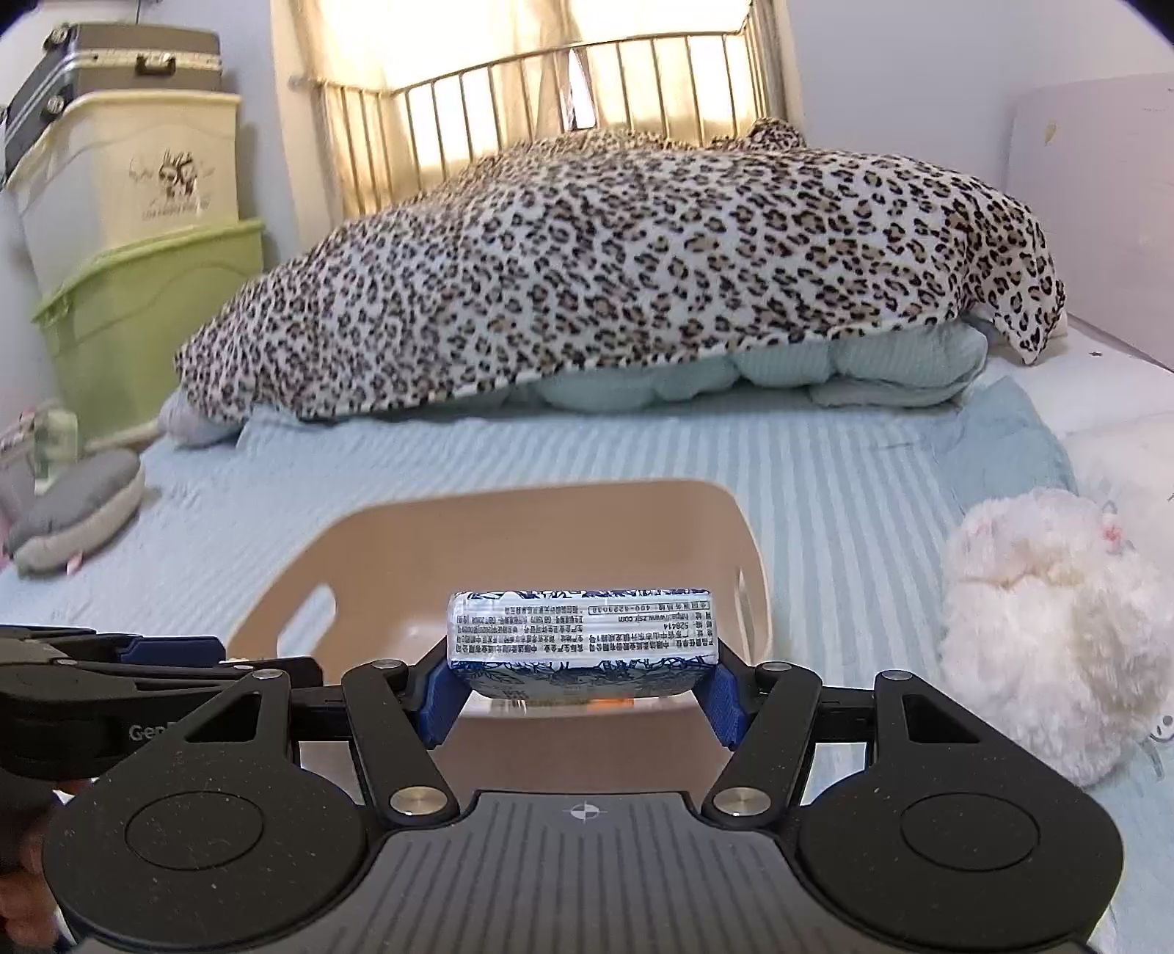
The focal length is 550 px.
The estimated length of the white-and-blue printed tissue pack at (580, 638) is 5.5 centimeters.
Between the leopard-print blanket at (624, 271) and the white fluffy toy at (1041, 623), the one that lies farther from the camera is the leopard-print blanket.
